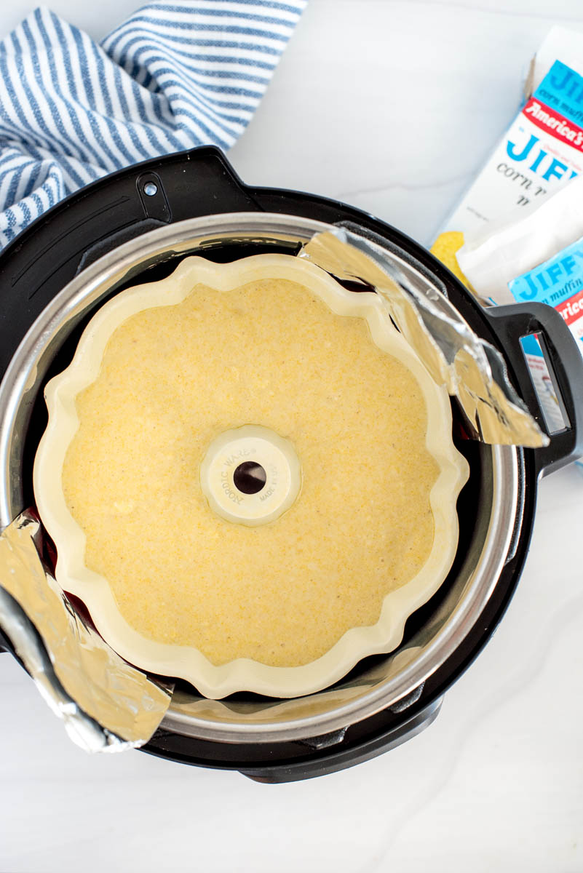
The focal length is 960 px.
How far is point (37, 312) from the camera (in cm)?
43.5
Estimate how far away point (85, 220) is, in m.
0.43
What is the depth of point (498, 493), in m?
0.44
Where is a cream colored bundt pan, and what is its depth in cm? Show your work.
Position in the image: (100, 586)
Edge pixels: (156, 282), (324, 687)
Apparent size = √((324 − 156)² + (687 − 282)²) = 438 px
True size ≈ 21.0 cm
Distance = focal length × true size ÷ apparent size = 960 × 21.0 ÷ 438 = 46.0 cm
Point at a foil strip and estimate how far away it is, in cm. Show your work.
Position in the image: (434, 337)
Edge pixels: (330, 231), (539, 444)
Apparent size = √((539 − 330)² + (444 − 231)²) = 298 px
True size ≈ 13.0 cm
Distance = focal length × true size ÷ apparent size = 960 × 13.0 ÷ 298 = 41.9 cm
